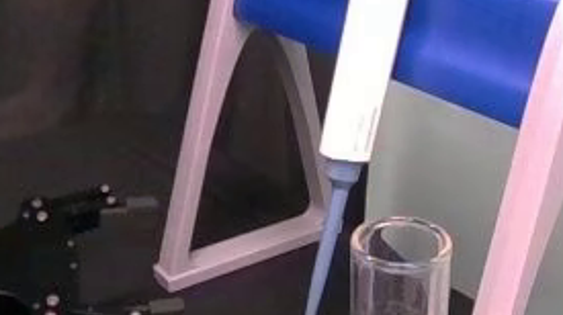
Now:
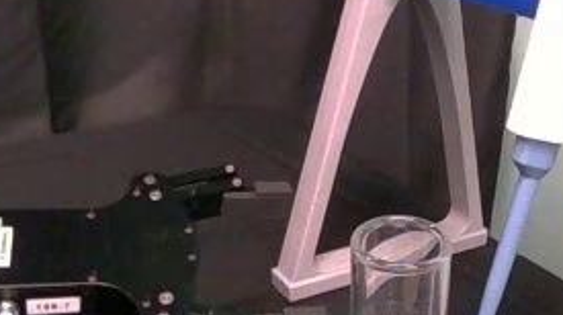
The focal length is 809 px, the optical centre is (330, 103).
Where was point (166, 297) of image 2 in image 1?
[53, 299]
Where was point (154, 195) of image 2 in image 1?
[41, 216]
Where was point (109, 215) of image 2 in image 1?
[3, 236]
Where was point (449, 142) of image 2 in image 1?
[303, 147]
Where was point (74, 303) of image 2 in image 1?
out of view
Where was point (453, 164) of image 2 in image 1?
[308, 166]
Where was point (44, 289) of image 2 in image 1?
out of view
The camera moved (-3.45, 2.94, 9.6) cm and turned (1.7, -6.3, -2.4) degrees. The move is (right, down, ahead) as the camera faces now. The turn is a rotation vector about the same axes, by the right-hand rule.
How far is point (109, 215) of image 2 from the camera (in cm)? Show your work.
Match in image 1: (3, 236)
Lens distortion: small
Corrected for the turn = (3, 236) rotated by (-1.7, 6.3, 2.4) degrees = (96, 244)
Shift in y = 244 − 215 = 29 px
Pixels from centre = 244 − 103 = 141 px
Depth = (focal length × move down − pixels from centre × move ahead) / shift = (809 × 2.94 − 141 × 9.6) / 29 = (2378.46 − 1353.6) / 29 = 1024.86 / 29 = 35.3 cm
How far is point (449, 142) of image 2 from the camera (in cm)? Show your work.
Match in image 1: (303, 147)
Lens distortion: small
Corrected for the turn = (303, 147) rotated by (-1.7, 6.3, 2.4) degrees = (390, 172)
Shift in x = 390 − 449 = -59 px
Pixels from centre = 390 − 330 = 60 px
Depth = (focal length × move right − pixels from centre × move ahead) / shift = (809 × (-3.45) − 60 × 9.6) / (-59) = (-2791.05 − 576) / (-59) = -3367.05 / (-59) = 57.1 cm
